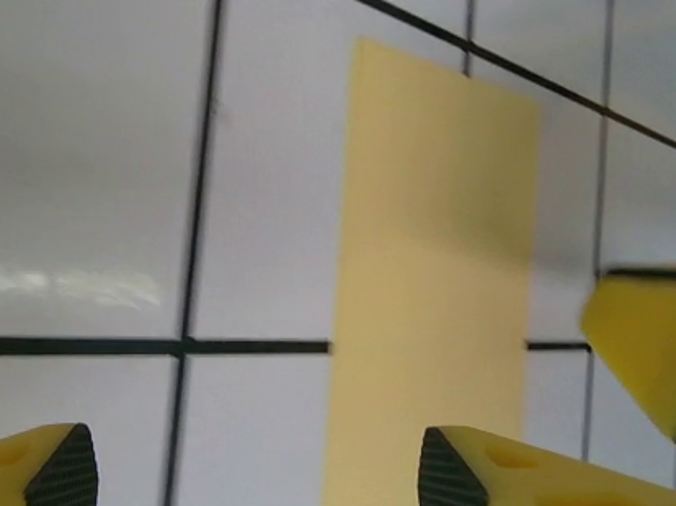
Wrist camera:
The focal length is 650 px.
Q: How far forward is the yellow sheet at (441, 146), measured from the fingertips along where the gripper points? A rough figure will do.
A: about 13cm
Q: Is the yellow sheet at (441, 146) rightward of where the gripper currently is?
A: yes
